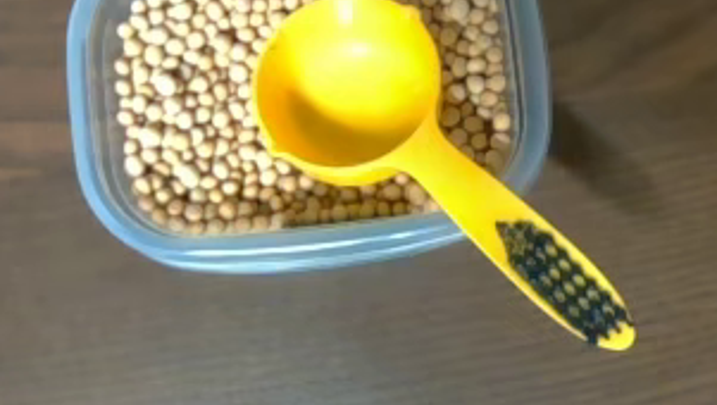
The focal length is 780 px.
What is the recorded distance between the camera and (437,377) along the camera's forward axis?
0.32 m

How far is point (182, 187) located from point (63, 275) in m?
0.10

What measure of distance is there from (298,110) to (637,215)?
0.477 ft

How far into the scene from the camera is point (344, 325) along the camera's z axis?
323 mm

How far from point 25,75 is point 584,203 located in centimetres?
24.8

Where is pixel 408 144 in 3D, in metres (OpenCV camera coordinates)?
(0.017, -0.018, 0.252)

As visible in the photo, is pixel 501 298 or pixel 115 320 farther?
pixel 115 320

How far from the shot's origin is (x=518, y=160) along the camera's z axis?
0.25 m

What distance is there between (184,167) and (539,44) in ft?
0.43

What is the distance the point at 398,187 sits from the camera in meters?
0.27

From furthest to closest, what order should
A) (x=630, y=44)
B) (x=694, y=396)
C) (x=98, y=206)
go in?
1. (x=630, y=44)
2. (x=694, y=396)
3. (x=98, y=206)

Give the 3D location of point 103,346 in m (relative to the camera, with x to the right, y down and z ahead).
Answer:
(-0.108, 0.062, 0.335)

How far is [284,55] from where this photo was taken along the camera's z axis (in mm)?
276

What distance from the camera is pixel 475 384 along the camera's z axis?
12.31 inches

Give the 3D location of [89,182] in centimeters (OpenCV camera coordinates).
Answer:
(-8.9, -0.6, 26.8)

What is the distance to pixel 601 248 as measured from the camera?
31.3 centimetres

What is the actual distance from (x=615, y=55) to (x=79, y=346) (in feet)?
0.85

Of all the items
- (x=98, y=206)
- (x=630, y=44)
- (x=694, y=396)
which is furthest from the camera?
(x=630, y=44)

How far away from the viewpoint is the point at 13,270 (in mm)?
345

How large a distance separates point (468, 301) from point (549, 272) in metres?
0.09

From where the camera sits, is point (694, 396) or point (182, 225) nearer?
point (182, 225)

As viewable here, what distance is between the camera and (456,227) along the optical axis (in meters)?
0.25

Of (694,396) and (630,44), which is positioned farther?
(630,44)
